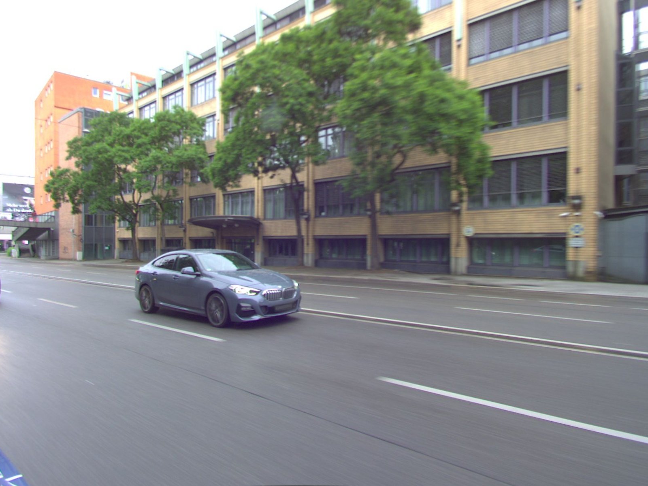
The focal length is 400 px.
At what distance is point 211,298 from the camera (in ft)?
25.4

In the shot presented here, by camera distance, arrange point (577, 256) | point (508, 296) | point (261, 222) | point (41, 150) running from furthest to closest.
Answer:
1. point (41, 150)
2. point (261, 222)
3. point (577, 256)
4. point (508, 296)

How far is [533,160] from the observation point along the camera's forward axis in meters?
22.4

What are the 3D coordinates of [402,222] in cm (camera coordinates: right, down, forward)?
(510, -129, 2672)

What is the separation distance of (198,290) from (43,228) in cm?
6032

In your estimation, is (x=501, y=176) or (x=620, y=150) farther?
(x=620, y=150)

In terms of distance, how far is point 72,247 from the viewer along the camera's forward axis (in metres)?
50.1

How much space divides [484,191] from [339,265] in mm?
11197

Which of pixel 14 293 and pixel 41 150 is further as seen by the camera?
pixel 41 150

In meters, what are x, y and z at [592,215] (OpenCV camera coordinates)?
(12.98, -1.29, 20.36)

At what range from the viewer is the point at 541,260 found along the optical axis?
74.6ft

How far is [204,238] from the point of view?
134 feet

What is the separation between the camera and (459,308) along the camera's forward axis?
9.87 m

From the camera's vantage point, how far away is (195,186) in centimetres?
3511

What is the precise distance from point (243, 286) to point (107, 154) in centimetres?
3234

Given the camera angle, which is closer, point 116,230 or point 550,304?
point 550,304

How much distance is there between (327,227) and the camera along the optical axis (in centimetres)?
3067

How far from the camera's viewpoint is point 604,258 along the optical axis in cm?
2205

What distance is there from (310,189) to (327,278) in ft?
40.5

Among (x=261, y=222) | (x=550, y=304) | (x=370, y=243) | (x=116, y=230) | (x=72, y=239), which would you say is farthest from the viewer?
(x=116, y=230)

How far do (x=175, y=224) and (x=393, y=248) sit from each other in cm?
2753

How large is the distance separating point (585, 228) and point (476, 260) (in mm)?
6038

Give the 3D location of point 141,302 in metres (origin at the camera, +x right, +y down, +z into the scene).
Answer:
(-4.26, 1.35, 9.17)
